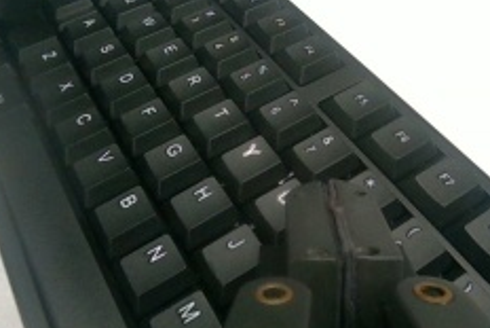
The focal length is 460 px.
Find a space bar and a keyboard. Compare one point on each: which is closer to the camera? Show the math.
Space bar: at (87, 324), depth ≈ 11.2 cm
Keyboard: at (167, 102), depth ≈ 15.5 cm
Depths: 11.2 < 15.5
Closer: space bar
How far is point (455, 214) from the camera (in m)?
0.124
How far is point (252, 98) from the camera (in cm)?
14.9
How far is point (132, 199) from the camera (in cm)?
12.9
